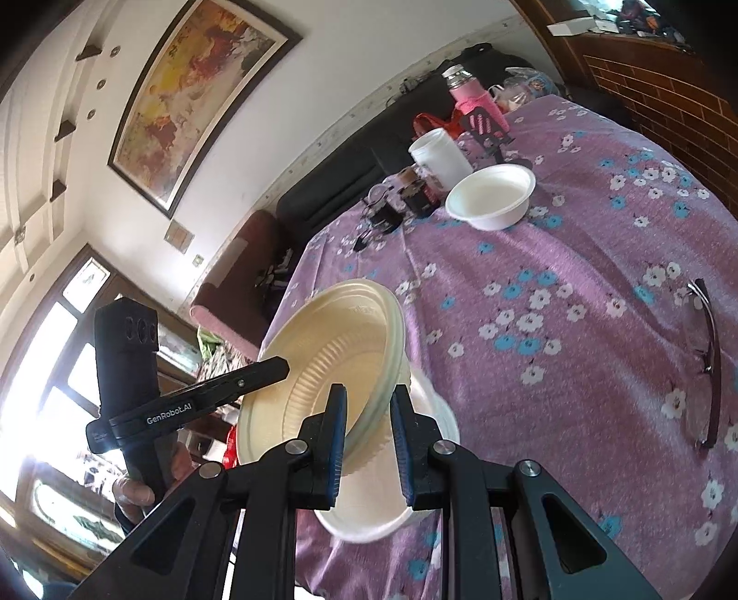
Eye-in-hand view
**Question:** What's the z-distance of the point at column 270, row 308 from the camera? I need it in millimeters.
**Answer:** 1643mm

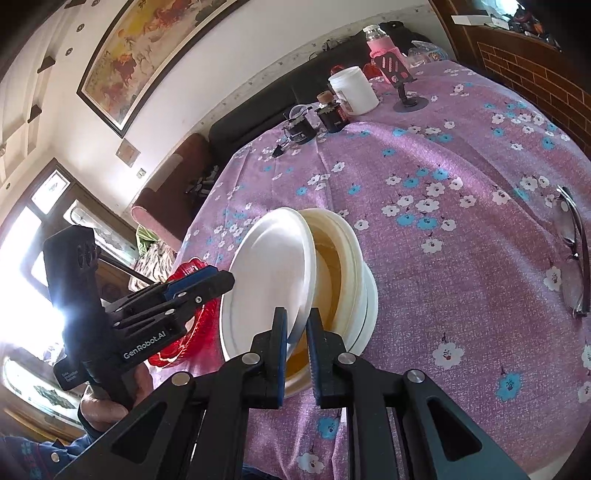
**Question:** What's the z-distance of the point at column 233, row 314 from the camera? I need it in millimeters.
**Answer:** 201mm

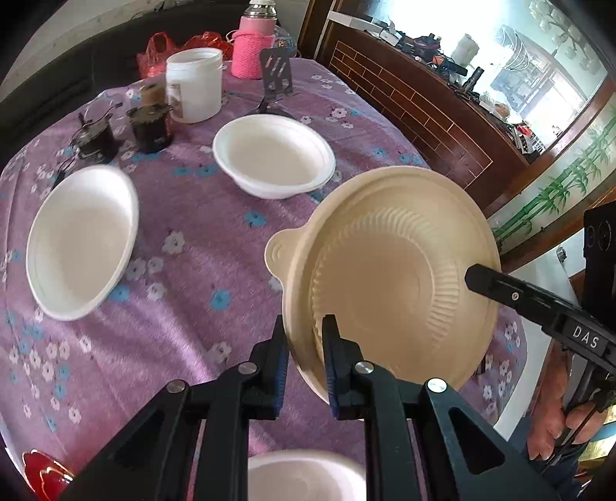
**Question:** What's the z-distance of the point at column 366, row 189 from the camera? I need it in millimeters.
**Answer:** 121mm

